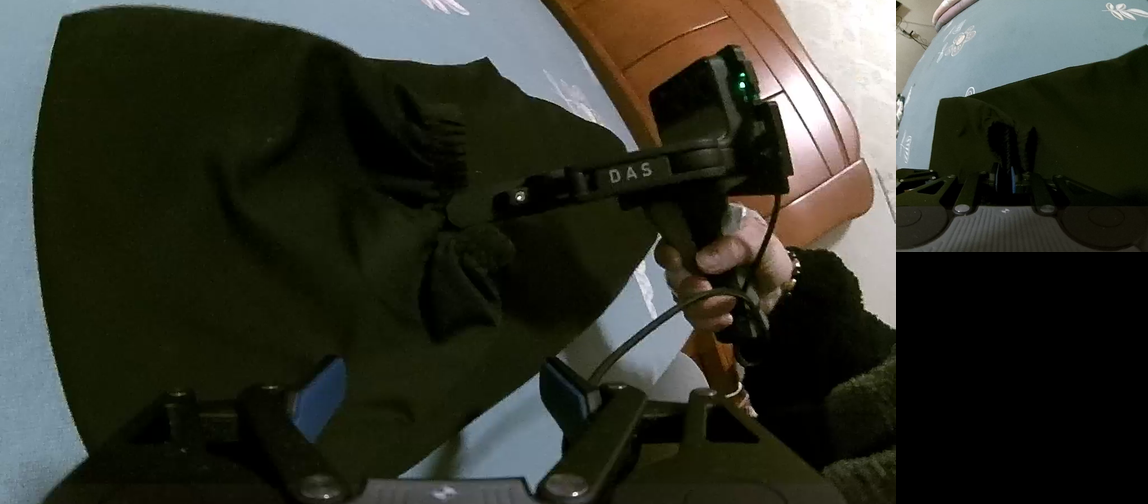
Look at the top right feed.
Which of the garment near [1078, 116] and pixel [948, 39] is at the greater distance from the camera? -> Pixel [948, 39]
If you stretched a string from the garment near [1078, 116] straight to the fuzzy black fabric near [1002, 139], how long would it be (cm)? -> 8.7 centimeters
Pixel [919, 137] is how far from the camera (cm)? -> 34.7 centimeters
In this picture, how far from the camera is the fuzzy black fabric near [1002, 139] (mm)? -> 148 millimeters
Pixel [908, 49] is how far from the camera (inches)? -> 42.5 inches
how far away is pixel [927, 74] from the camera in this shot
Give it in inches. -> 20.3 inches
